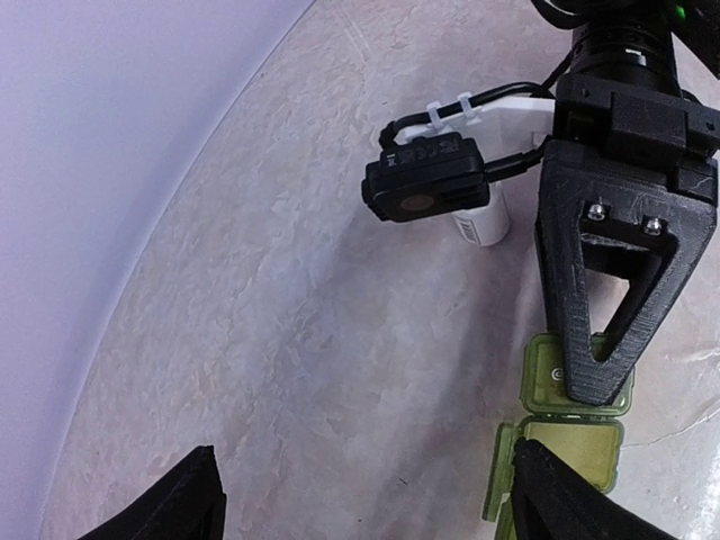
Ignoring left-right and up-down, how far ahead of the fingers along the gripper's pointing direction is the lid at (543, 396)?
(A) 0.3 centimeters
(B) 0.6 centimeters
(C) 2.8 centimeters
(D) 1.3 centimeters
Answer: (C) 2.8 centimeters
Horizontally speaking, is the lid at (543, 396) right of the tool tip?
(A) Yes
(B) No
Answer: (A) Yes
